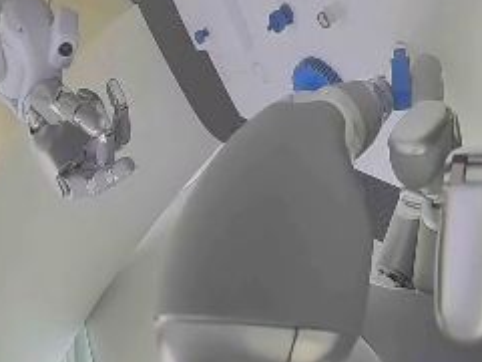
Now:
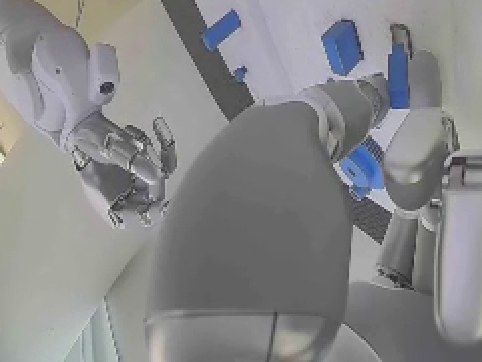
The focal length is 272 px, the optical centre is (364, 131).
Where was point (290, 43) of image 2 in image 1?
out of view
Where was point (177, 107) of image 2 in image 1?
[155, 124]
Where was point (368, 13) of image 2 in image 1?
out of view
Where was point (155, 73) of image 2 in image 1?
[133, 88]
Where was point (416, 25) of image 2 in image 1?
out of view
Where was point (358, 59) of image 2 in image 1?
out of view
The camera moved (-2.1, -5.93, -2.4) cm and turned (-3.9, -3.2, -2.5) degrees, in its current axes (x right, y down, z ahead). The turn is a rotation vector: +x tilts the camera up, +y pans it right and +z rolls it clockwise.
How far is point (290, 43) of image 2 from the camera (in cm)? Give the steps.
Same point in image 1: out of view, so can't triangulate
Depth by eye ~ 21.8 cm
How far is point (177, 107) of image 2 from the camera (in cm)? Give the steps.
Same point in image 1: (155, 124)
Lens distortion: too large to triangulate
Depth by eye ~ 132.9 cm
